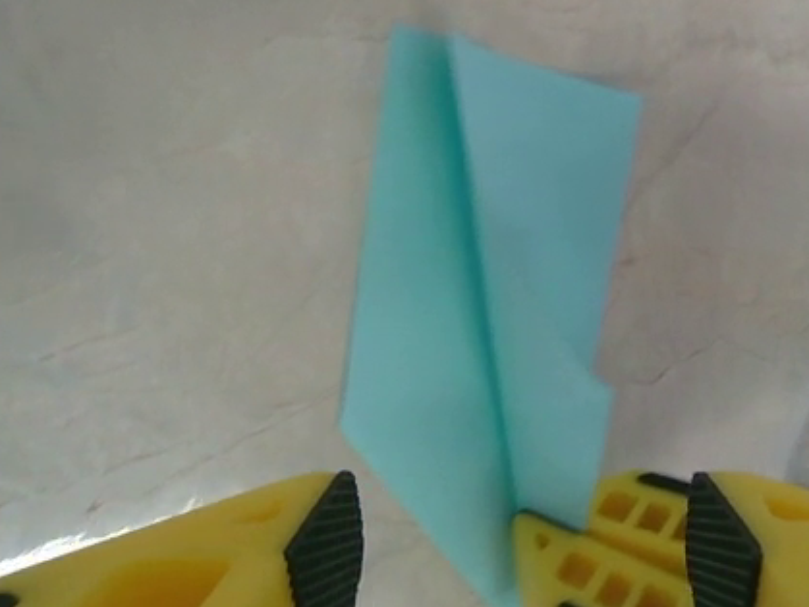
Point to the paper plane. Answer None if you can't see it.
[491, 281]
